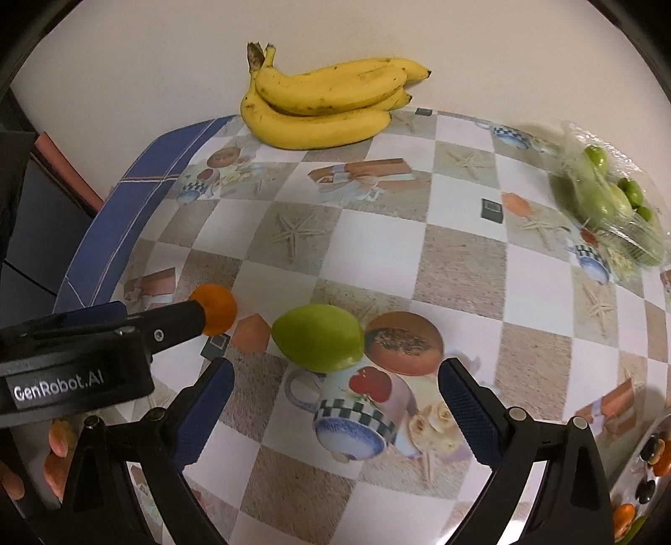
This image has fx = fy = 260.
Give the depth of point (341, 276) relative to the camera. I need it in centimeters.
Around 18.2 cm

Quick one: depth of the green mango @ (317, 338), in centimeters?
Around 13.4 cm

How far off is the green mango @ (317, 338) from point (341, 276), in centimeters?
Around 6.1 cm

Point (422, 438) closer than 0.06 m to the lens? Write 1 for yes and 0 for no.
0

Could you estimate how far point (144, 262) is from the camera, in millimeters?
Around 235 mm

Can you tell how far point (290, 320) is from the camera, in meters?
Around 0.142 m

